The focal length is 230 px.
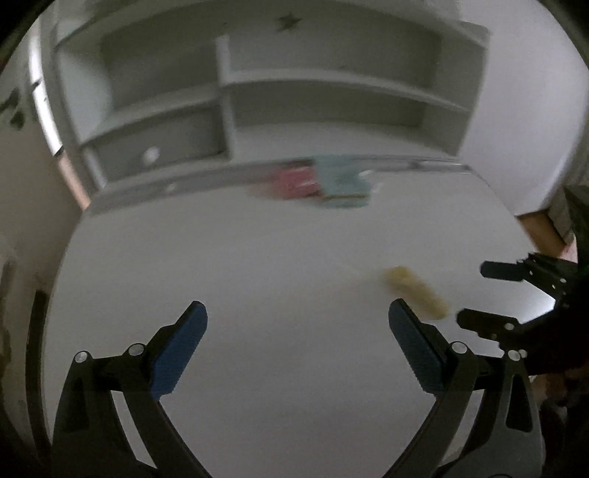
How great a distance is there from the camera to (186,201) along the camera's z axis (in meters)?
0.27

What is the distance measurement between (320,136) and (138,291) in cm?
37.0

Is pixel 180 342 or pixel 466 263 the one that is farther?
pixel 466 263

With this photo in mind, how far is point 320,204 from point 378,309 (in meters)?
0.14

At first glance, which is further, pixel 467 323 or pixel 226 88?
pixel 226 88

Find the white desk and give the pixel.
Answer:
[258, 257]

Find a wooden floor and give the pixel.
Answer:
(541, 228)

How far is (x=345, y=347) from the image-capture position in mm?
164

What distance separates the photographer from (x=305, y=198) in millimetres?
272

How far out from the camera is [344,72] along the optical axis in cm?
34.8

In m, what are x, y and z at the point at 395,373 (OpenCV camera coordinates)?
(0.081, 0.110, 0.147)

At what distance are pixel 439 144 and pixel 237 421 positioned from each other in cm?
60.8

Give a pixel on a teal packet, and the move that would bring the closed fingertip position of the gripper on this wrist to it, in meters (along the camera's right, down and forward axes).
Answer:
[342,180], offset (0.061, -0.108, 0.148)

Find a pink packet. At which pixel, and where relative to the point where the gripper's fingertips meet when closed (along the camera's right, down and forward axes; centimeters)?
(295, 180), offset (0.0, -10.3, 13.7)

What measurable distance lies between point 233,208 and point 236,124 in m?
0.25

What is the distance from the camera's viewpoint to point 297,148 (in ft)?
1.14

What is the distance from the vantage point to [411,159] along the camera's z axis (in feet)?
1.17

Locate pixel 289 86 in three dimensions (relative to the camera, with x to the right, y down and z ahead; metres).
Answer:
(-0.011, -0.290, 0.369)

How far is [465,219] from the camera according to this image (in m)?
0.27

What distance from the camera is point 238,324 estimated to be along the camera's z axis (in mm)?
173

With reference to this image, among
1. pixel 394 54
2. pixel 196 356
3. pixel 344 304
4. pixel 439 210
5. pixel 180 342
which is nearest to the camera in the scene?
pixel 180 342
